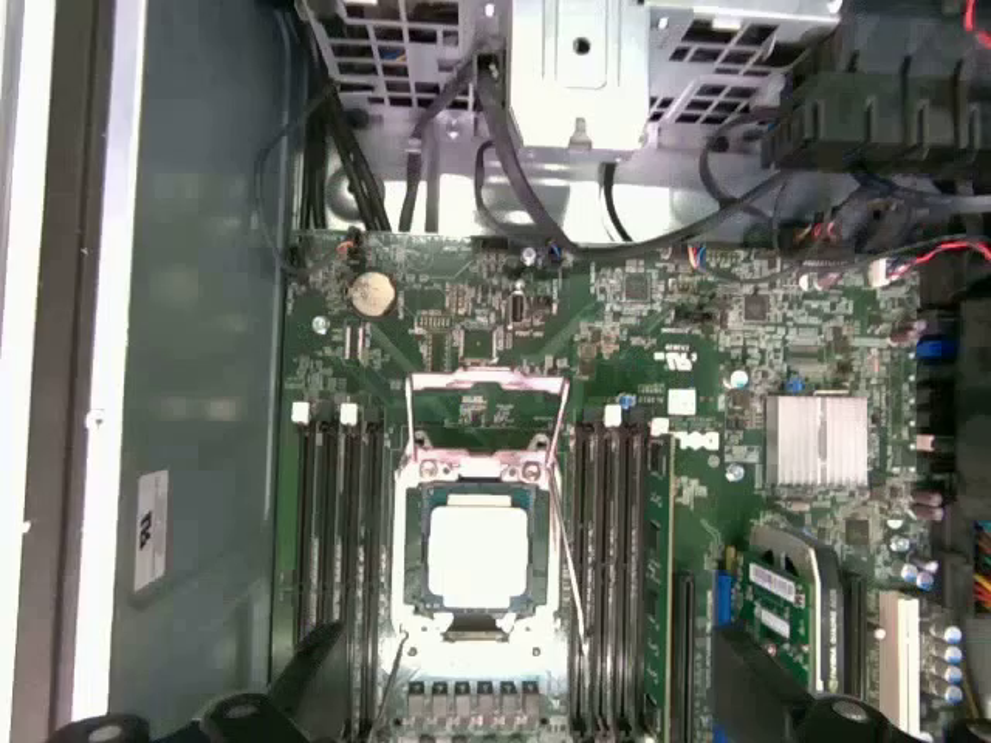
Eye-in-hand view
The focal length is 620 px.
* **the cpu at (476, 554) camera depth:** 27 centimetres
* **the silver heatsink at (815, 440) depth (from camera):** 28 centimetres
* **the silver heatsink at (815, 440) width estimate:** 5 centimetres
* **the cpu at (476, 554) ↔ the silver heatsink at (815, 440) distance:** 16 centimetres
